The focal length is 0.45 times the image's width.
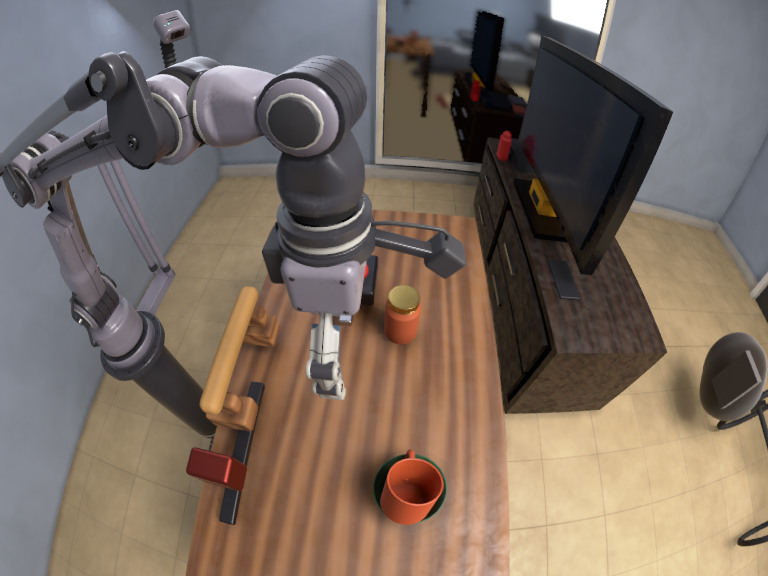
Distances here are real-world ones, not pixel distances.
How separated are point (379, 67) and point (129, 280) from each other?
79.85 inches

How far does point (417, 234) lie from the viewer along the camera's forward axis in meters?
1.03

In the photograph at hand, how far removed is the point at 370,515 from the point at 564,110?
1.48 m

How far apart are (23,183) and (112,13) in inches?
72.68

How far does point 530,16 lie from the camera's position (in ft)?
5.07

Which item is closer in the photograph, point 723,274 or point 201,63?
point 201,63

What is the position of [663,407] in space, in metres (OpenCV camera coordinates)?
(1.524, 0.651, 1.384)

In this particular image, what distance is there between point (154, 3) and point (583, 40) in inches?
106.82

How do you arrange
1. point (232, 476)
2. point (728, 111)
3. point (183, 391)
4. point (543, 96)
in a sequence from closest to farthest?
point (232, 476)
point (183, 391)
point (543, 96)
point (728, 111)

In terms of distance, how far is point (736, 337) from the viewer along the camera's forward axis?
1.00 m

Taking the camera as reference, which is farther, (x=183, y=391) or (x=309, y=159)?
(x=183, y=391)

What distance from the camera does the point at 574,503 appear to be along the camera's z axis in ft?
3.71

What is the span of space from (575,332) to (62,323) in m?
2.19

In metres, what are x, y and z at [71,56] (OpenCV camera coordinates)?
(-1.454, -1.077, 0.877)

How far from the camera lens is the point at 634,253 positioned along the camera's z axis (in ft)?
7.15

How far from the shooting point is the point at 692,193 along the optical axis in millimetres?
2349

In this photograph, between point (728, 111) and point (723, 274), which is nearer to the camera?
point (728, 111)

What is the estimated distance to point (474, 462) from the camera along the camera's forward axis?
1.990ft

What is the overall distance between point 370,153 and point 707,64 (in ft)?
9.63

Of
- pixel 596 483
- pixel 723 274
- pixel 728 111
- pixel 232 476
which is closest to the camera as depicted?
pixel 232 476

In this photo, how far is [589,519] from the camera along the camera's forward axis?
3.519 ft

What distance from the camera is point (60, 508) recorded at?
36.08 inches

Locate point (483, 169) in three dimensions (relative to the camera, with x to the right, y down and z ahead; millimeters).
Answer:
(634, -755, 2065)
